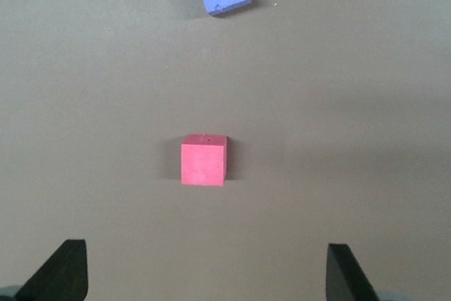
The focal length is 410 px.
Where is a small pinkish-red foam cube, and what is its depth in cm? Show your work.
Location: (202, 150)
Opposite edges: (181, 159), (226, 159)
Apparent size = 226 − 181 = 45 px
Physical size ≈ 6.1 cm
Depth = focal length × physical size / apparent size = 410 × 6.1 / 45 = 55.6 cm
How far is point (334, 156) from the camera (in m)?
0.617
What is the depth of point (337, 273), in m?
0.137
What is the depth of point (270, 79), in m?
0.602
